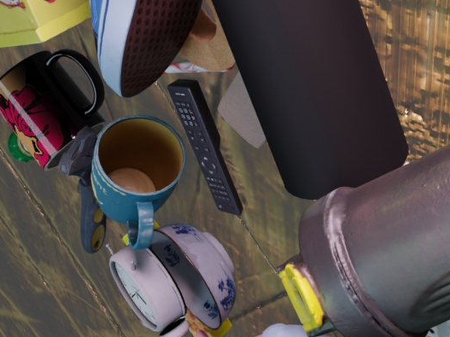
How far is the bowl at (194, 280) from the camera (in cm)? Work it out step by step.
Edges: (160, 227), (220, 326)
True size parallel to the image plane ≈ 11.5 cm
Size in pixels = √((220 − 160)² + (326 − 227)²) = 116 px
Focal length ≈ 780 px
Depth = focal length × true size ÷ size in pixels = 780 × 11.5 ÷ 116 = 77.3 cm
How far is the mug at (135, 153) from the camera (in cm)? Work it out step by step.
Edges: (137, 115), (137, 249)
True size parallel to the image plane ≈ 12.8 cm
Size in pixels = 249 − 115 = 134 px
Depth = focal length × true size ÷ size in pixels = 780 × 12.8 ÷ 134 = 74.5 cm
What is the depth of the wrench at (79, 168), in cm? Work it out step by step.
Edges: (82, 128), (90, 253)
True size parallel to the image plane ≈ 14.1 cm
Size in pixels = √((90 − 82)² + (253 − 128)²) = 125 px
Depth = focal length × true size ÷ size in pixels = 780 × 14.1 ÷ 125 = 88.0 cm
